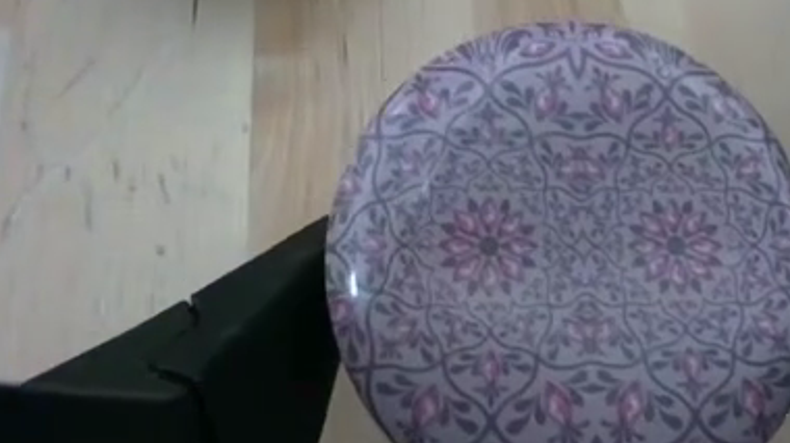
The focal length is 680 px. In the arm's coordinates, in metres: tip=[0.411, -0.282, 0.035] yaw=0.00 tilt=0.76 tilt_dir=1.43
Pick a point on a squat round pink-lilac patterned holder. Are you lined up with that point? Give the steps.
Squat round pink-lilac patterned holder: at (574, 258)
Going straight down, the gripper lands at: (554, 246)
Error right in the image ≈ -0.003 m
Error up in the image ≈ -0.009 m
Image right, in the arm's axes = (cos(yaw), sin(yaw)) = (cos(0.00), sin(0.00)) = (1.000, 0.000)
Image up, in the arm's axes = (-sin(yaw), cos(yaw)) = (0.000, 1.000)
Move = error right × image right + error up × image up = -0.003 × (1.000, 0.000) + (-0.009) × (0.000, 1.000) = (-0.003, -0.009) m
New position = tip + move = (0.411, -0.282) + (-0.003, -0.009) = (0.408, -0.291) m
Distance to move = √((-0.003)² + (-0.009)²) = 0.009 m
Lined up (within 0.02 m)? 0.009 < 0.02, so yes
